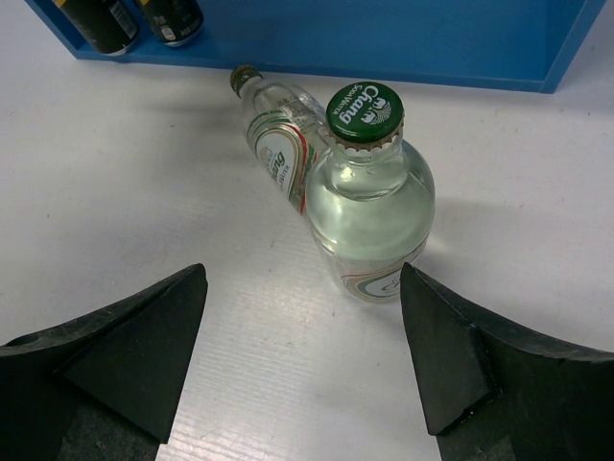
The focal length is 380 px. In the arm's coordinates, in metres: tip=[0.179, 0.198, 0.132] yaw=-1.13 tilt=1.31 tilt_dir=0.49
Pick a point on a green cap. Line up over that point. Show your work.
Green cap: pixel (366, 110)
Spot straight below the gripper: (342, 331)
Error right in the image ≈ 0.030 m
Error up in the image ≈ 0.047 m
Image right, in the arm's axes = (cos(yaw), sin(yaw)) = (cos(-1.13), sin(-1.13)) = (0.427, -0.904)
Image up, in the arm's axes = (-sin(yaw), cos(yaw)) = (0.904, 0.427)
Move = error right × image right + error up × image up = 0.030 × (0.427, -0.904) + 0.047 × (0.904, 0.427) = (0.055, -0.007) m
New position = tip + move = (0.179, 0.198) + (0.055, -0.007) = (0.234, 0.191) m
Length of the move = √(0.055² + (-0.007)²) = 0.055 m
Lined up before the move (within 0.02 m)? 0.055 ≥ 0.02, so no
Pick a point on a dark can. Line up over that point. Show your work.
Dark can: pixel (106, 23)
Spot straight below the gripper: (342, 331)
Error right in the image ≈ -0.225 m
Error up in the image ≈ 0.299 m
Image right, in the arm's axes = (cos(yaw), sin(yaw)) = (cos(-1.13), sin(-1.13)) = (0.427, -0.904)
Image up, in the arm's axes = (-sin(yaw), cos(yaw)) = (0.904, 0.427)
Move = error right × image right + error up × image up = -0.225 × (0.427, -0.904) + 0.299 × (0.904, 0.427) = (0.174, 0.331) m
New position = tip + move = (0.179, 0.198) + (0.174, 0.331) = (0.353, 0.529) m
Length of the move = √(0.174² + 0.331²) = 0.374 m
Lined up before the move (within 0.02 m)? 0.374 ≥ 0.02, so no
